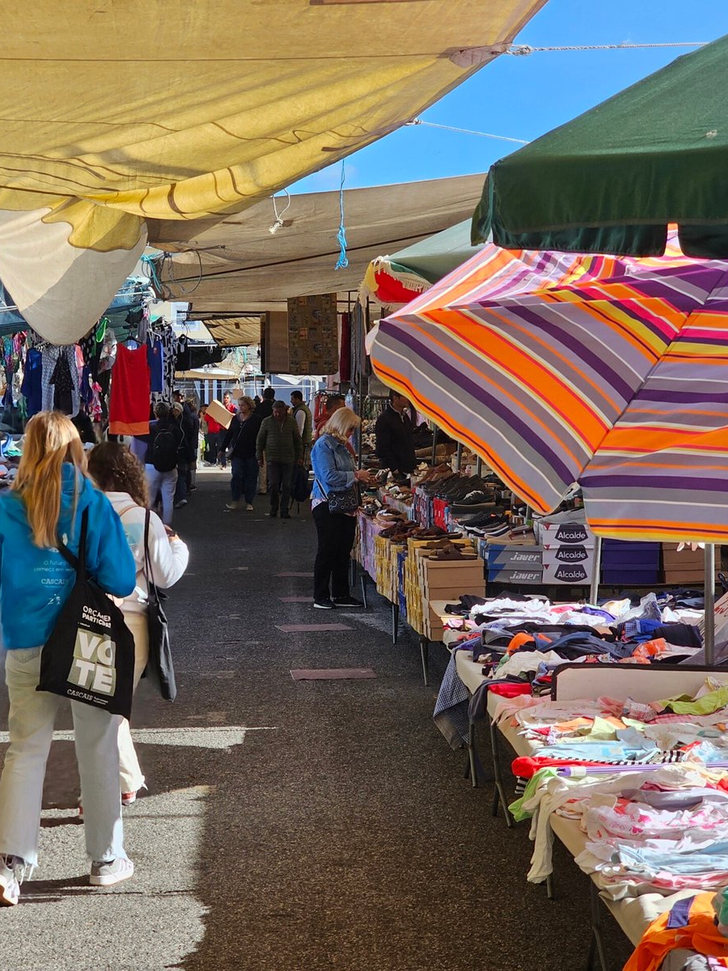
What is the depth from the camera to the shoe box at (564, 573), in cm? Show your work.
Edges: (542, 573), (592, 571)
Actual size across the view ~ 38.3 cm
Size in pixels = sqrt((592 - 542)**2 + (573 - 571)**2) = 50 px
Focal length ~ 1210 px
Depth = focal length * actual size / size in pixels = 1210 * 38.3 / 50 = 926.9 cm
